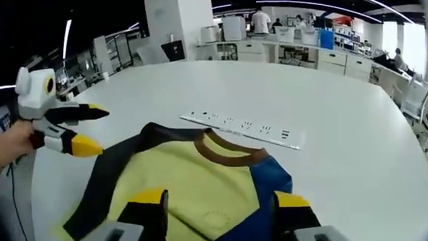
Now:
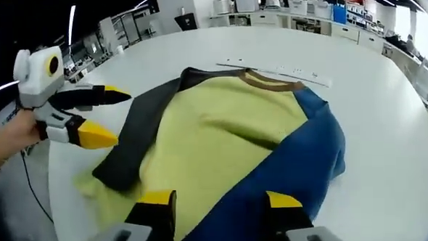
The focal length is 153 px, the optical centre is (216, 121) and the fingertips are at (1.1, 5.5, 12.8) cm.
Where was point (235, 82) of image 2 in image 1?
[189, 150]
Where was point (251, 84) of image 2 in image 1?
[204, 155]
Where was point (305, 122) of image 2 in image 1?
[256, 210]
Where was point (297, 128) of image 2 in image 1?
[245, 218]
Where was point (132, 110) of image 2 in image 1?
[95, 169]
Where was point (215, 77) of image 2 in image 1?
[170, 140]
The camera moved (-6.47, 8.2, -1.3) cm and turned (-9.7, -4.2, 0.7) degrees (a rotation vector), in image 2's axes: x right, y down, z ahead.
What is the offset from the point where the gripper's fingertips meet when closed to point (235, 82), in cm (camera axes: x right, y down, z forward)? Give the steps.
Match in image 1: (189, 150)
Lens distortion: small
Corrected for the turn = (189, 150) rotated by (9.7, 4.2, -0.7) degrees = (201, 124)
Parallax in y = 124 - 82 = 42 px
Pixels from centre = 124 - 121 = 3 px
Depth = (focal length * move down - pixels from centre * move ahead) / parallax = (153 * 8.2 - 3 * (-1.3)) / 42 = (1254.6 - (-3.9)) / 42 = 1258.5 / 42 = 30.0 cm
Right of the camera ~ 3.7 cm
Down from the camera ~ -7.9 cm
Offset = (right, down, depth) - fingertips = (3.7, -7.9, 30.0) - (1.1, 5.5, 12.8) = (2.6, -13.4, 17.2) cm
Is that point where the fingertips would close? no
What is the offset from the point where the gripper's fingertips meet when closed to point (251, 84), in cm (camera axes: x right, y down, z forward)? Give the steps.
Match in image 1: (204, 155)
Lens distortion: small
Corrected for the turn = (204, 155) rotated by (9.7, 4.2, -0.7) degrees = (216, 129)
Parallax in y = 129 - 84 = 45 px
Pixels from centre = 129 - 121 = 8 px
Depth = (focal length * move down - pixels from centre * move ahead) / parallax = (153 * 8.2 - 8 * (-1.3)) / 45 = (1254.6 - (-10.4)) / 45 = 1265 / 45 = 28.1 cm
Right of the camera ~ 6.6 cm
Down from the camera ~ -7.0 cm
Offset = (right, down, depth) - fingertips = (6.6, -7.0, 28.1) - (1.1, 5.5, 12.8) = (5.5, -12.5, 15.3) cm
Is that point where the fingertips would close? no
